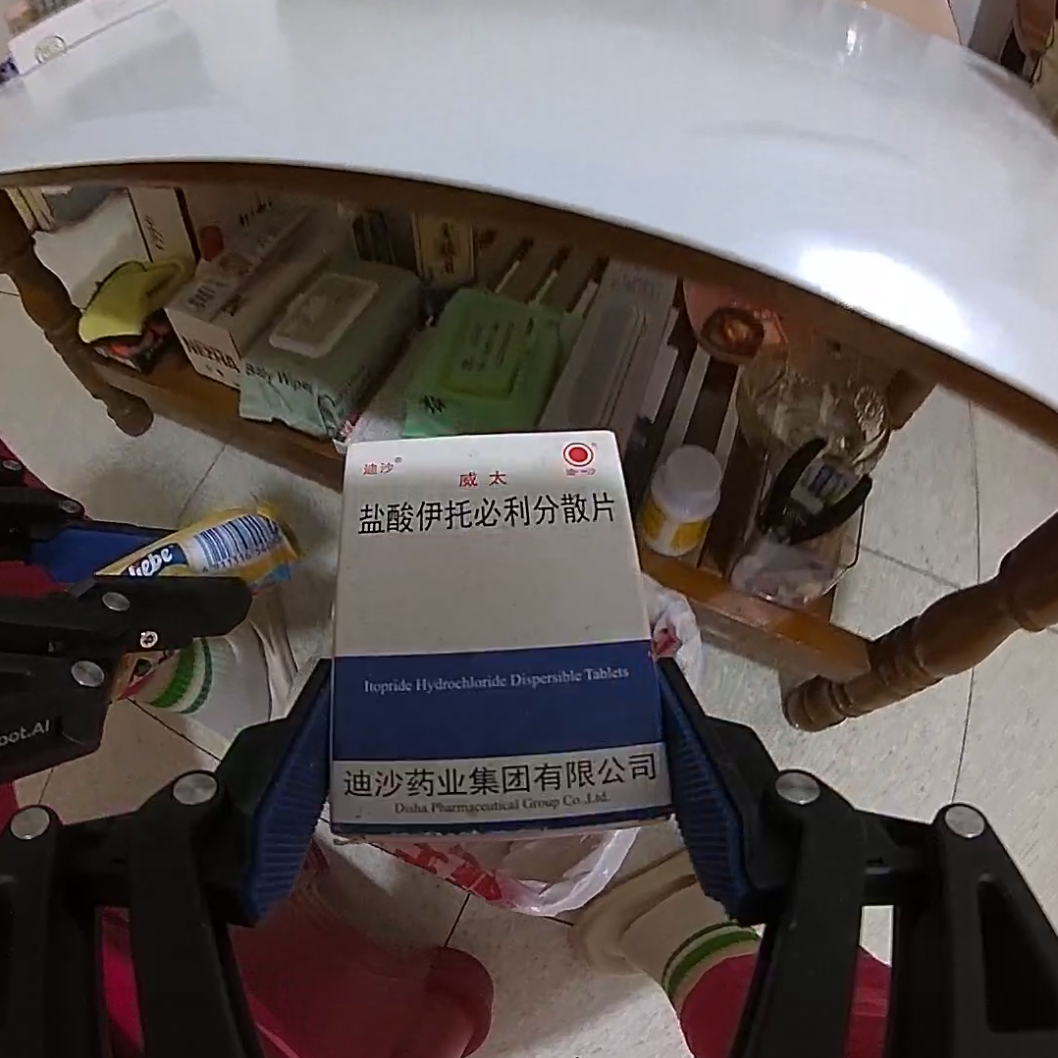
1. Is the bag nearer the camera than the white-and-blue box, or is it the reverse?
The white-and-blue box
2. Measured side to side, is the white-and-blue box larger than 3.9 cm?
Yes
